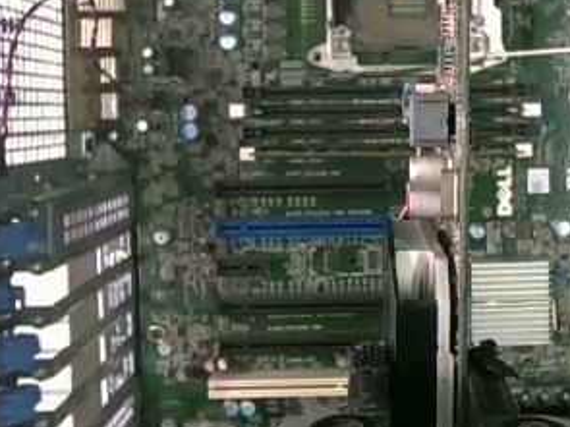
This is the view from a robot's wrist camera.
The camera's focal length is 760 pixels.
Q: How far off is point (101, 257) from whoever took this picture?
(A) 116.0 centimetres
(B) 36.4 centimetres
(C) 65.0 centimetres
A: B
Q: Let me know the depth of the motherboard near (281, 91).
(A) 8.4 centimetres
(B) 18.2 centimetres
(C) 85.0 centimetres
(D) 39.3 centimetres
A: D
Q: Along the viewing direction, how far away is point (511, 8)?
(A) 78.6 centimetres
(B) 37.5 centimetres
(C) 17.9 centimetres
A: B
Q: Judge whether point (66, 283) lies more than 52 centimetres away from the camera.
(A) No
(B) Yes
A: A
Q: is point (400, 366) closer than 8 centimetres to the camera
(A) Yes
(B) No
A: B
